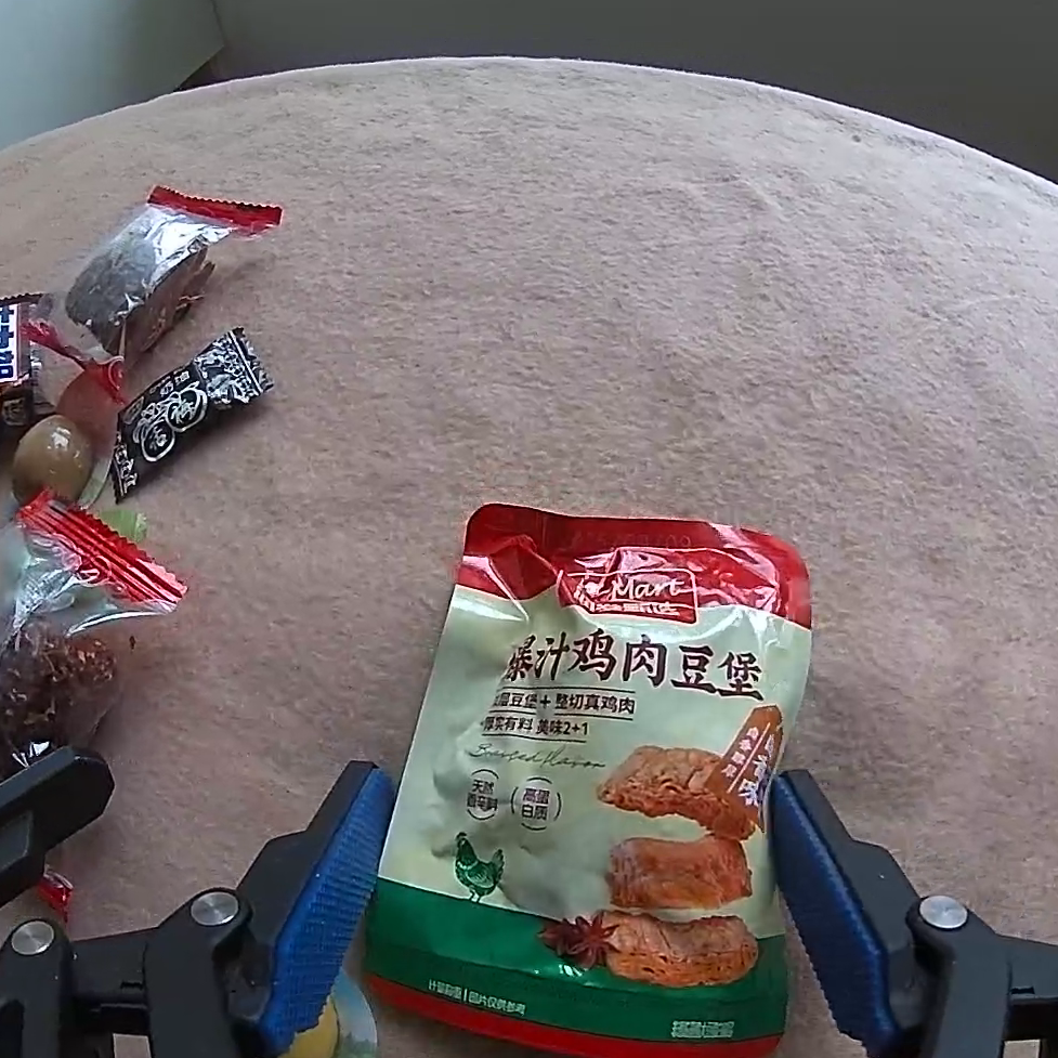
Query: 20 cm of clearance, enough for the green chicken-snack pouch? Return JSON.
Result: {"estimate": true}
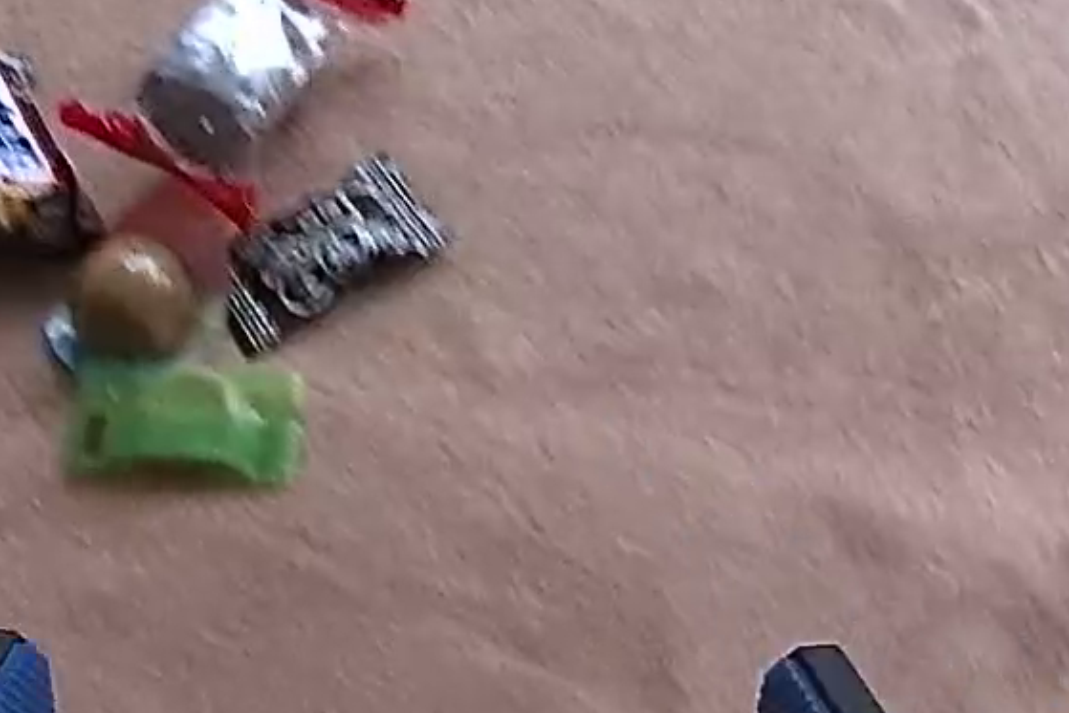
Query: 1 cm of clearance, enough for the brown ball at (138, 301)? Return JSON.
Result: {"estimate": false}
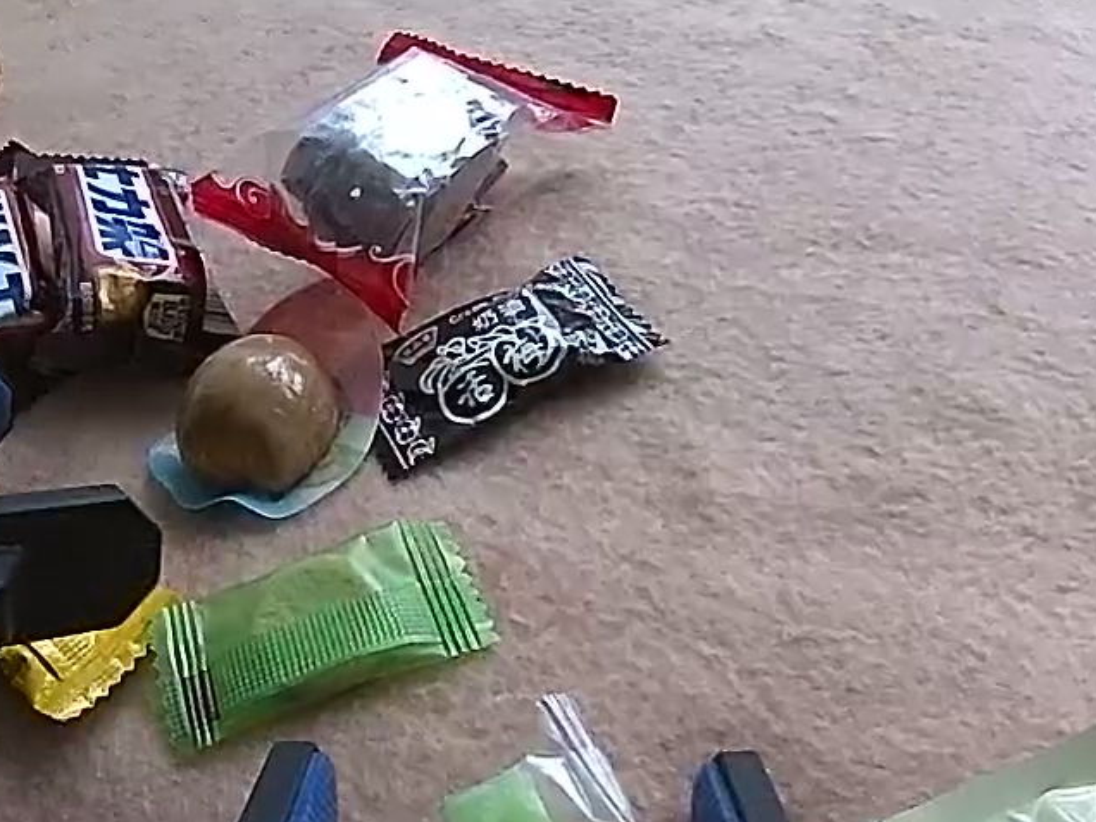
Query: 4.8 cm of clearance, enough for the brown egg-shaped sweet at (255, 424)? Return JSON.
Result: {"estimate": true}
